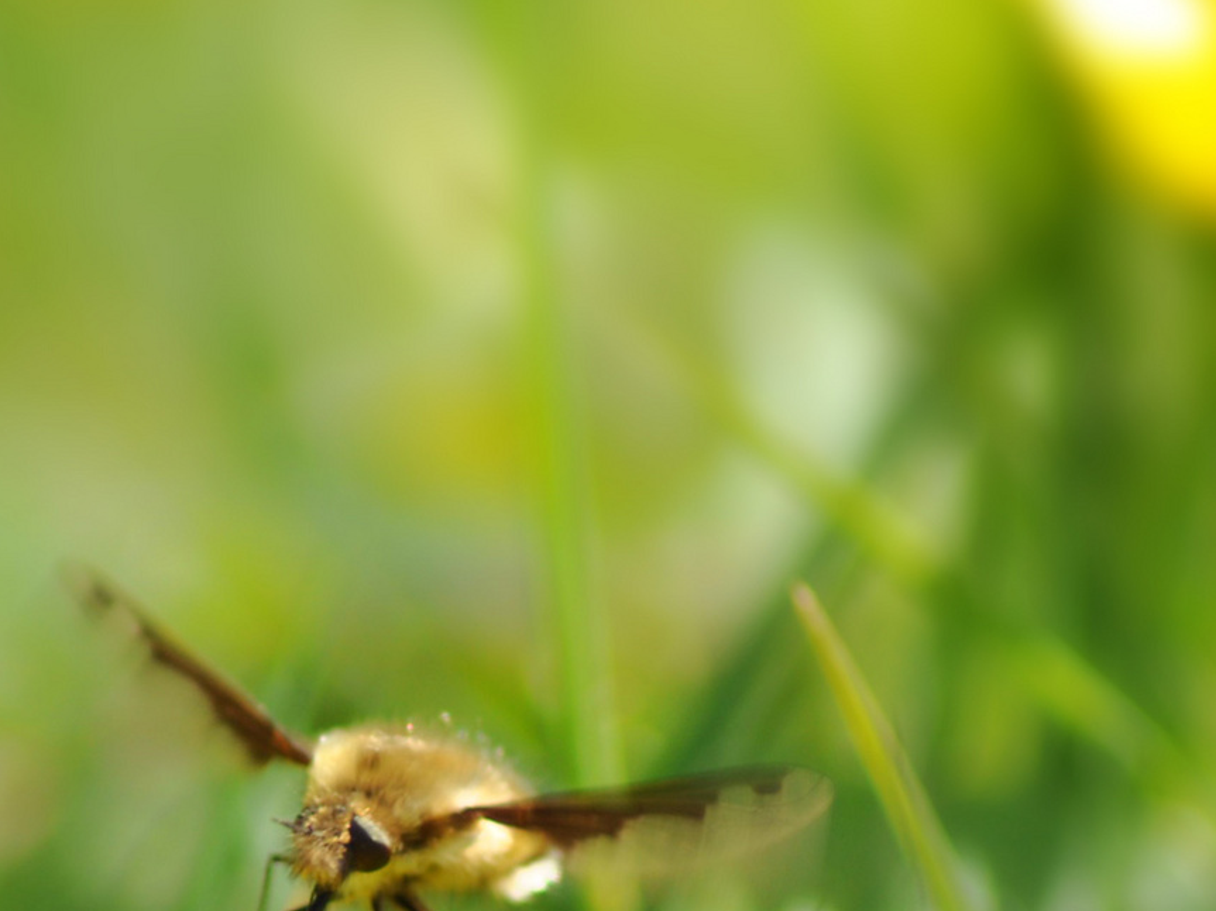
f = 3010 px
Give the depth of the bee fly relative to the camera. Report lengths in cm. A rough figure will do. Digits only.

9

